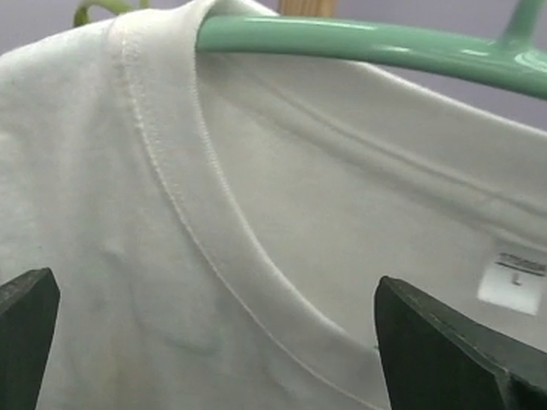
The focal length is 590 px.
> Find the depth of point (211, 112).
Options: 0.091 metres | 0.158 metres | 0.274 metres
0.158 metres
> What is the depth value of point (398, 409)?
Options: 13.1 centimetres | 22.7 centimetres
13.1 centimetres
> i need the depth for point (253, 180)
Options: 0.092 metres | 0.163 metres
0.163 metres
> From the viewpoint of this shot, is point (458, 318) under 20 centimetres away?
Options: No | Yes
Yes
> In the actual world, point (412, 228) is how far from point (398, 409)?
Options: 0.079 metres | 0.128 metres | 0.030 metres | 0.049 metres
0.049 metres
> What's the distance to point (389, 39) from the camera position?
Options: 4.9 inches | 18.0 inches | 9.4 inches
4.9 inches
